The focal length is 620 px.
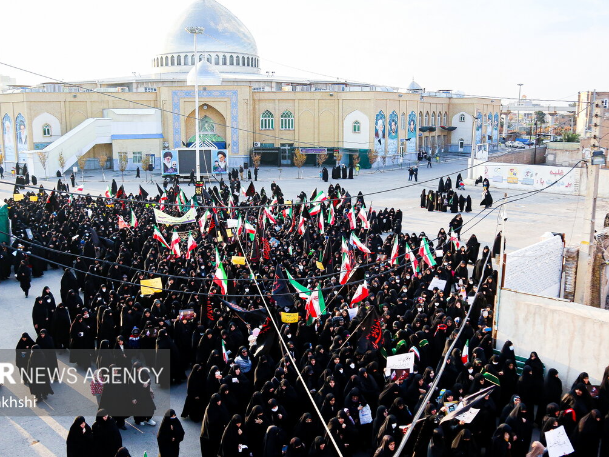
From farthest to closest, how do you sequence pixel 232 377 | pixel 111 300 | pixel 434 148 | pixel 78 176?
pixel 434 148 > pixel 78 176 > pixel 111 300 > pixel 232 377

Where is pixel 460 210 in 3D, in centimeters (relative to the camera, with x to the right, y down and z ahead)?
(610, -70, 2424)

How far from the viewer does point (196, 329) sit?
948 cm

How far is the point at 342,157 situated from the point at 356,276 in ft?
100

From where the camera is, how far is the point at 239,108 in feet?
135

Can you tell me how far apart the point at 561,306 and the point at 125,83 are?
145 feet

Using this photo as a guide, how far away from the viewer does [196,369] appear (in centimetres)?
799

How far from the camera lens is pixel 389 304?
35.0 ft

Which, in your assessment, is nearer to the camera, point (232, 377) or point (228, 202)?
point (232, 377)

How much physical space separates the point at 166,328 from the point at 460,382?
4471 mm

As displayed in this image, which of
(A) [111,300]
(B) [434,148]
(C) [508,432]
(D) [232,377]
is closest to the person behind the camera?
(C) [508,432]

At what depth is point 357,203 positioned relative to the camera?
60.1ft

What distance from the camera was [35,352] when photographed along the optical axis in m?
8.37

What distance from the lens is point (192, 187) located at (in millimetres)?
32144

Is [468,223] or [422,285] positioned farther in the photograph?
[468,223]

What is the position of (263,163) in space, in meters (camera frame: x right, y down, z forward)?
(-2.94, -4.60, 43.85)

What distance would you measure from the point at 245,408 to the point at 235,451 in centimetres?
119

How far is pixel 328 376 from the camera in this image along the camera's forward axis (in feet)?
24.1

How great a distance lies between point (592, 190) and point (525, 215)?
12.0 metres

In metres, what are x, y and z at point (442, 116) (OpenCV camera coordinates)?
(11.88, -9.62, 53.49)

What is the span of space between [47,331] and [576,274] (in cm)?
1005

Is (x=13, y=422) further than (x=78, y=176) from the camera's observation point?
No

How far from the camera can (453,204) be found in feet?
79.6
